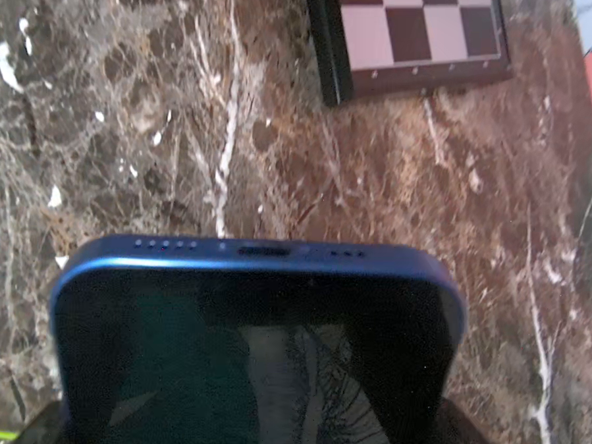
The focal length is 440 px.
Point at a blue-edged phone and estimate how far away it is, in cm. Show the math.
Position in the image: (254, 363)
Endpoints: (64, 395), (440, 395)
Apparent size = 440 - 64 = 376 px
Real size ~ 6.6 cm
Depth = focal length * real size / apparent size = 440 * 6.6 / 376 = 7.7 cm
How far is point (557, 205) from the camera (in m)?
0.359
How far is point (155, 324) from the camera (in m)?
0.072
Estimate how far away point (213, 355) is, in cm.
7.4
